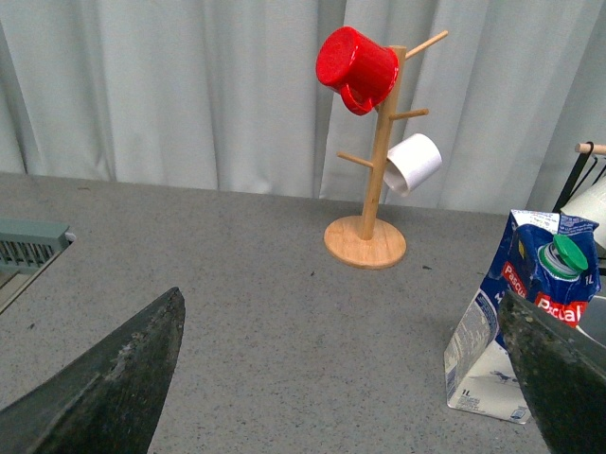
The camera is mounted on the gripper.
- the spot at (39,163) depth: 74.4 cm
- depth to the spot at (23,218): 62.1 cm
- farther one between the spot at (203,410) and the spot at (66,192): the spot at (66,192)
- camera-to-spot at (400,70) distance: 45.3 cm
